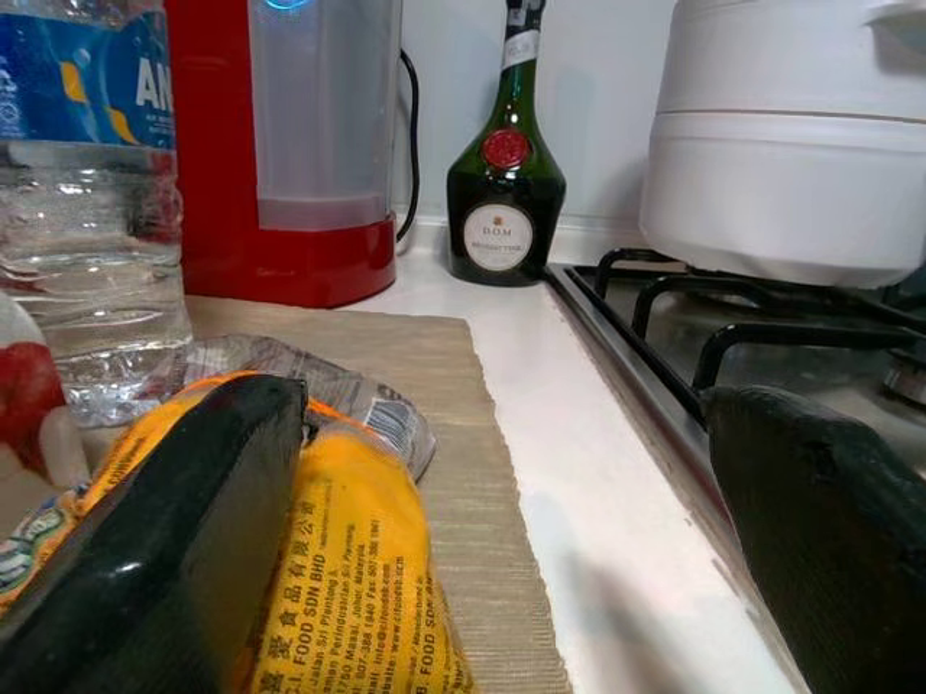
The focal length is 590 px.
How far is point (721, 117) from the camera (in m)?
0.352
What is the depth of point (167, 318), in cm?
22.1
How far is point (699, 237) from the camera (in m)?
0.373
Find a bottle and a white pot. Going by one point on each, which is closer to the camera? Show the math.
Bottle: pixel (507, 184), depth ≈ 47.0 cm
White pot: pixel (796, 198), depth ≈ 33.8 cm
Compare the depths: 33.8 < 47.0
Closer: white pot
